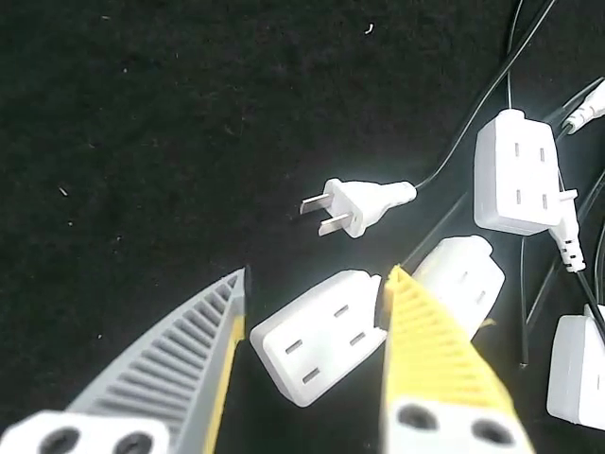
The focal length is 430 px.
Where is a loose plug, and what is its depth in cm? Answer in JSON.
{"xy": [359, 207], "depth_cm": 15.5}
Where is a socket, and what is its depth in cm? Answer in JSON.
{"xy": [317, 345], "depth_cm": 14.4}
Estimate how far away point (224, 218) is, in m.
0.156
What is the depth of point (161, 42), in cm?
15.2
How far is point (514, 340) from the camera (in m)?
0.194
